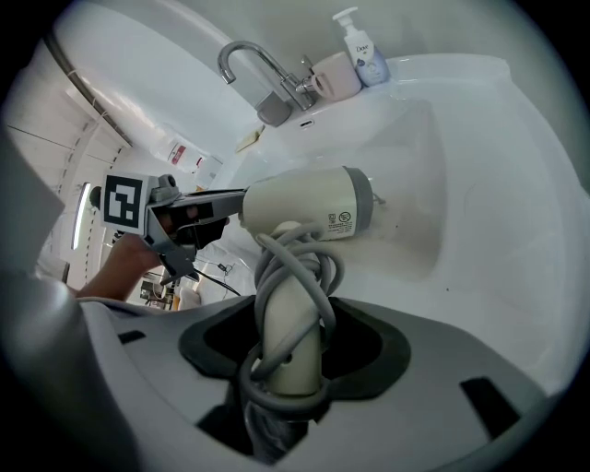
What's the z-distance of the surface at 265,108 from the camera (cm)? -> It's 33 centimeters away.
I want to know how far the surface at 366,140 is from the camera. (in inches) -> Maybe 11 inches.
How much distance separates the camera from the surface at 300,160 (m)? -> Depth: 0.47 meters.
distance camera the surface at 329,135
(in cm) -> 33 centimeters or so.
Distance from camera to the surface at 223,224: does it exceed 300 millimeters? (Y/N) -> N.
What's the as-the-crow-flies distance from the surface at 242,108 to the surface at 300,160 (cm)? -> Looks like 37 centimeters.
